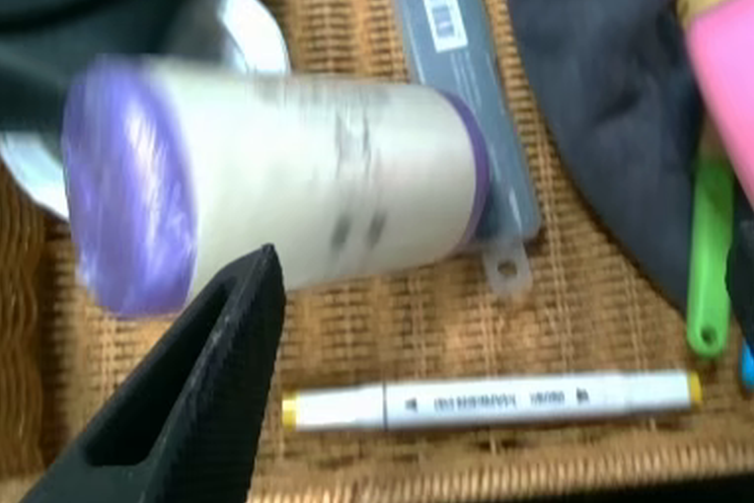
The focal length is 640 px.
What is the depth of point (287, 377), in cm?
24.3
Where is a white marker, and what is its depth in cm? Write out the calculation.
Position in the image: (526, 399)
Opposite edges: (282, 411), (698, 392)
Apparent size = √((698 - 282)² + (411 - 392)²) = 416 px
Real size ≈ 14.9 cm
Distance from the camera = focal length × real size / apparent size = 640 × 14.9 / 416 = 22.9 cm
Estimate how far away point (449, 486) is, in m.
0.18
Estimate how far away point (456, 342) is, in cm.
24.9
